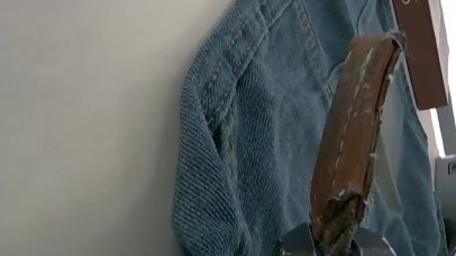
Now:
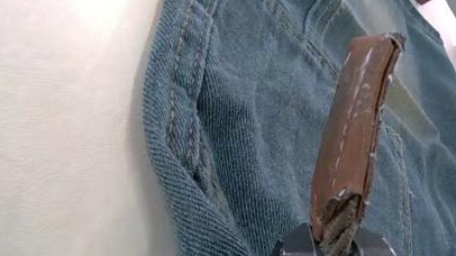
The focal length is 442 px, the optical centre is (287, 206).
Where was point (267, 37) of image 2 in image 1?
[301, 67]
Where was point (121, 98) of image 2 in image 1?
[187, 49]
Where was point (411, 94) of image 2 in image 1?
[390, 171]
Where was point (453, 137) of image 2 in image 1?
[412, 222]
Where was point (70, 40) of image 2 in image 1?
out of view
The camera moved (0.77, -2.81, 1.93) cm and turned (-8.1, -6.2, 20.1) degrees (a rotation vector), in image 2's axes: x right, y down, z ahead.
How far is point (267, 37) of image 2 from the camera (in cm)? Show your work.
Match in image 1: (301, 67)
Lens distortion: small
With the camera's turn undone = (301, 67) rotated by (8.1, 6.2, -20.1) degrees = (287, -9)
Parallax in y = -9 - 37 = -46 px
Pixels from centre = -9 - 206 = -215 px
Depth = (focal length * move down - pixels from centre * move ahead) / parallax = (442 * (-2.81) - (-215) * 1.93) / (-46) = (-1242.02 - (-414.95)) / (-46) = -827.07 / (-46) = 18.0 cm
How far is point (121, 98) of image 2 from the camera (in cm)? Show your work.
Match in image 1: (187, 49)
Lens distortion: small
With the camera's turn undone = (187, 49) rotated by (8.1, 6.2, -20.1) degrees = (171, 19)
Parallax in y = 19 - 98 = -79 px
Pixels from centre = 19 - 206 = -187 px
Depth = (focal length * move down - pixels from centre * move ahead) / parallax = (442 * (-2.81) - (-187) * 1.93) / (-79) = (-1242.02 - (-360.91)) / (-79) = -881.11 / (-79) = 11.2 cm
